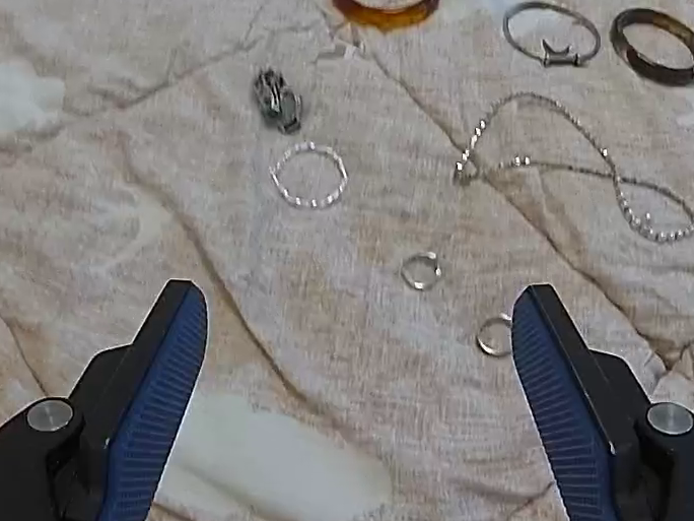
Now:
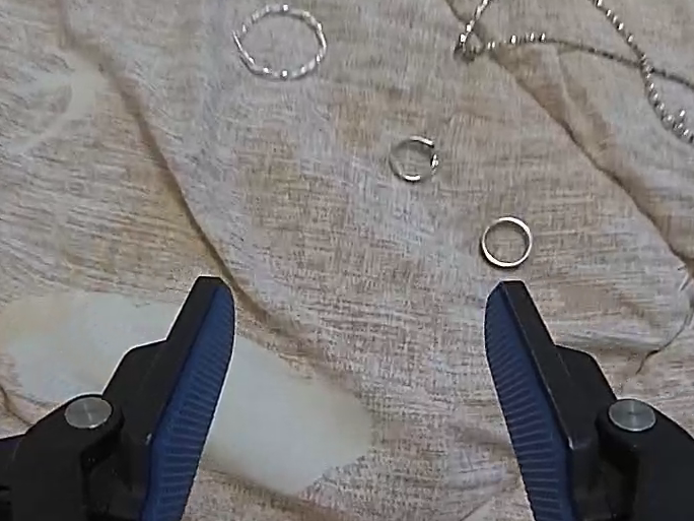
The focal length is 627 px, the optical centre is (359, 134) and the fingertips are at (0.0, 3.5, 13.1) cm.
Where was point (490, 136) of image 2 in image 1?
[483, 248]
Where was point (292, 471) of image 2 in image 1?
[329, 516]
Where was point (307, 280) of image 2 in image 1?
[338, 371]
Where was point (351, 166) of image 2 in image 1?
[371, 278]
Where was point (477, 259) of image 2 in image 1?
[473, 349]
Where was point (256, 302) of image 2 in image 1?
[298, 390]
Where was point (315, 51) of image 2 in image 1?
[338, 183]
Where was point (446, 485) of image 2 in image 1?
out of view
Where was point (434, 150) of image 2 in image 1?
[438, 262]
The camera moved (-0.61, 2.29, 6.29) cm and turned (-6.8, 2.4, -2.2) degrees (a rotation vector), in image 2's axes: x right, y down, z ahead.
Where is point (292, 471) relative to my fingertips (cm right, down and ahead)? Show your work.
In image 1: (329, 516)
Lens distortion: too large to triangulate
Estimated depth ≈ 17.5 cm
Right of the camera ≈ -2.1 cm
Down from the camera ≈ 10.5 cm
Offset = (right, down, depth) − fingertips = (-2.1, 10.5, 17.5) − (0.0, 3.5, 13.1) = (-2.1, 7.0, 4.4) cm
Is that point where the fingertips would close? no
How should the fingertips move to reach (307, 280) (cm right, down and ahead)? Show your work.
In image 1: (338, 371)
Lens distortion: small
With the camera's turn undone = (338, 371) rotated by (6.8, -2.4, 2.2) degrees = (305, 288)
Parallax in y = 288 − 280 = 8 px, too small to triangulate
Estimated depth ≈ 22.1 cm
Right of the camera ≈ -1.9 cm
Down from the camera ≈ 5.3 cm
Offset = (right, down, depth) − fingertips = (-1.9, 5.3, 22.1) − (0.0, 3.5, 13.1) = (-1.9, 1.8, 9.0) cm
Is that point where the fingertips would close? no
